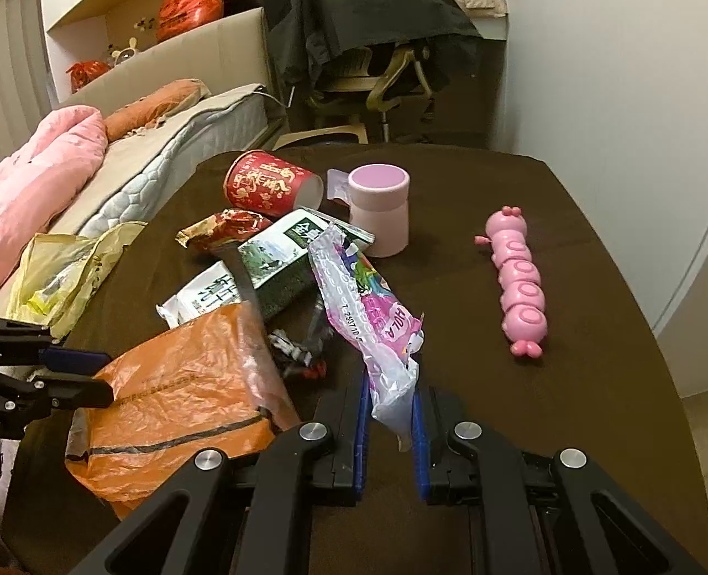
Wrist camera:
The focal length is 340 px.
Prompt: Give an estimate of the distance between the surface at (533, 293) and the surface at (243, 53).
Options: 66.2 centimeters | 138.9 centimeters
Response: 138.9 centimeters

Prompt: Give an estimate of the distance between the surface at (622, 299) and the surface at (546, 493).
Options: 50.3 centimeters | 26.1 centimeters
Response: 26.1 centimeters

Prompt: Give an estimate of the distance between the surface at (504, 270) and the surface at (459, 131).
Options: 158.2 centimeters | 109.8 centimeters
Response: 158.2 centimeters

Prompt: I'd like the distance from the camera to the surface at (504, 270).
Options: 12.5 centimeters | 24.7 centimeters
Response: 24.7 centimeters

